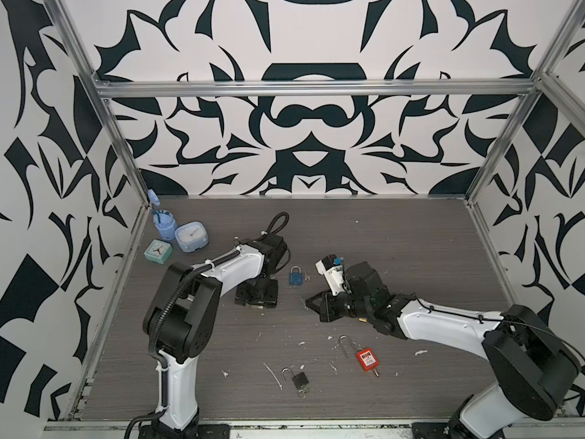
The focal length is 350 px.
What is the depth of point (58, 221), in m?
0.84
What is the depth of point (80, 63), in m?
0.88
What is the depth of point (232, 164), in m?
1.17
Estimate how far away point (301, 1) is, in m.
0.81
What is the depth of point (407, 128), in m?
1.08
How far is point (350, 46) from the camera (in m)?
0.89
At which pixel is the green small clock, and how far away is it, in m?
(157, 251), 1.057 m
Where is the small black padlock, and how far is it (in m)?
(300, 380), 0.839 m
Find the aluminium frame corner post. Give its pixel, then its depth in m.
(103, 102), 0.970 m
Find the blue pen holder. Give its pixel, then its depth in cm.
(165, 224), 106.1 cm
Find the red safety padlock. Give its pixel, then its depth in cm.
(366, 357), 86.2 cm
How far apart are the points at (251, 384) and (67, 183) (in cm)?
67.7
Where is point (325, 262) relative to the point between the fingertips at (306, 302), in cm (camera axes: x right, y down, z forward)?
4.4, -10.6, -5.9
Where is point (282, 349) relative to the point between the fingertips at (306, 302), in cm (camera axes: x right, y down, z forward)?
-6.2, 13.0, 3.1
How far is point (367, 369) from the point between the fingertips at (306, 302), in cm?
22.2
